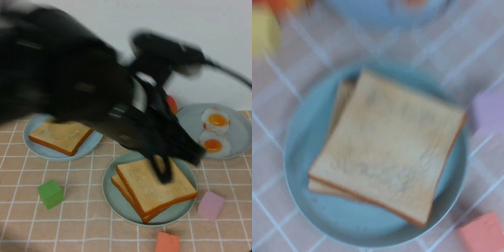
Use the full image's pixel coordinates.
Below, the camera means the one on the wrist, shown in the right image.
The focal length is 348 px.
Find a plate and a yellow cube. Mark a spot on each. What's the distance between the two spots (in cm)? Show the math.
Plate: at (312, 196), depth: about 33.3 cm
Yellow cube: at (255, 30), depth: about 35.1 cm
Offset across the image: about 17.5 cm
Depth offset = 35.1 - 33.3 = 1.8 cm
Distance = sqrt(offset across the image^2 + depth offset^2) = sqrt(17.5^2 + 1.8^2) = 17.6 cm
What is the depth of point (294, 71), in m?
0.370
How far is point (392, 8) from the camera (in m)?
0.384
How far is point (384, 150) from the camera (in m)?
0.303
